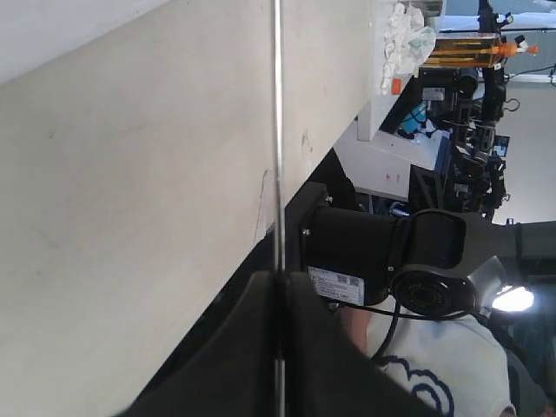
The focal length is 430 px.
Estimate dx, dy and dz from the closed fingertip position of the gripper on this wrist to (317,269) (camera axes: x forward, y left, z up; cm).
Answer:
(32.4, -4.1, -5.2)

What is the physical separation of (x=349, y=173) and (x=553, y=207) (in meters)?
2.78

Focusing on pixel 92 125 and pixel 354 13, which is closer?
pixel 92 125

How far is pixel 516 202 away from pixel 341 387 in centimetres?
395.3

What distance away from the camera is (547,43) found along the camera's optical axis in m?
3.02

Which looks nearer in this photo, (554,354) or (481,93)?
(481,93)

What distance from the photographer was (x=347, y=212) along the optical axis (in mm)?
450

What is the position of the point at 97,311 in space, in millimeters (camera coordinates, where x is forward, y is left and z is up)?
(223, 93, -63)

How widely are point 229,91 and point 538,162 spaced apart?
403.3 centimetres

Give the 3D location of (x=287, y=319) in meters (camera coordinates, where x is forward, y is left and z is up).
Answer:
(0.095, -0.003, -0.029)

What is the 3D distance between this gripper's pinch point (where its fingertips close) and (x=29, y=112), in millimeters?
133

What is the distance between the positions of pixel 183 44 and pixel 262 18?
0.11 meters

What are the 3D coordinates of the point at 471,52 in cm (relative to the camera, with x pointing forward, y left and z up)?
(108.4, -48.9, 34.2)

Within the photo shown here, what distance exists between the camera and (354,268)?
423 millimetres

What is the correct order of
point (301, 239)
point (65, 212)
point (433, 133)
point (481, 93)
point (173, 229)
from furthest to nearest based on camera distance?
point (433, 133), point (481, 93), point (301, 239), point (173, 229), point (65, 212)

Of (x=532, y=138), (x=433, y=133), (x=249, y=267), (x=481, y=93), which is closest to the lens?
(x=249, y=267)

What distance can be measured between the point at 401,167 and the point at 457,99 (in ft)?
1.05

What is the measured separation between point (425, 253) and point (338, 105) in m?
0.26

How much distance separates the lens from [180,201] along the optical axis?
10.90 inches

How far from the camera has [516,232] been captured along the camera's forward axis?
392 mm

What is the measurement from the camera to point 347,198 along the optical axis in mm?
1103

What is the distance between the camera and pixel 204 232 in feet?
1.01

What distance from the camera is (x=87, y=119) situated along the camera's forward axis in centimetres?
20.3

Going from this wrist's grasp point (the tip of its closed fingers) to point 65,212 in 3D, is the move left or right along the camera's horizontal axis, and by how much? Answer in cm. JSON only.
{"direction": "left", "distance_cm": 9.8}

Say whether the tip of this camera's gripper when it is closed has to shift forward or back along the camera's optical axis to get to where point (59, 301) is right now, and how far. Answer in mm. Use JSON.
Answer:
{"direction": "forward", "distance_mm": 81}

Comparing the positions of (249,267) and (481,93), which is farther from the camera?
(481,93)

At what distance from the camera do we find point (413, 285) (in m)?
0.40
